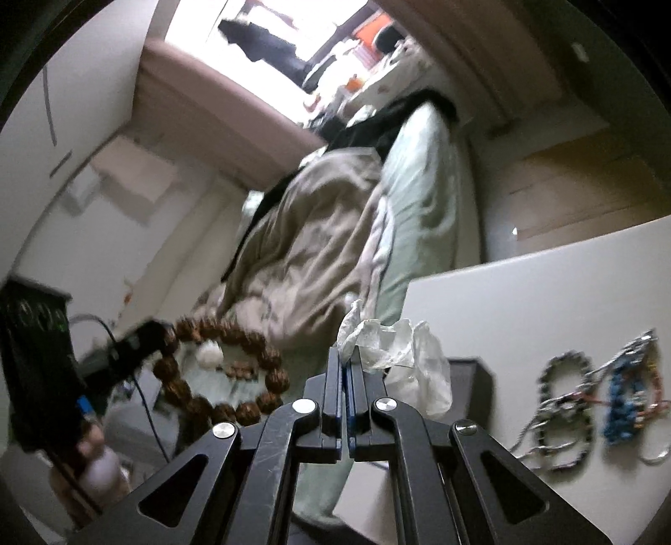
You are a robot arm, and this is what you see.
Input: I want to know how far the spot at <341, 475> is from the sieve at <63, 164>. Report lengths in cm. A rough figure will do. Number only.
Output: Sieve not visible.
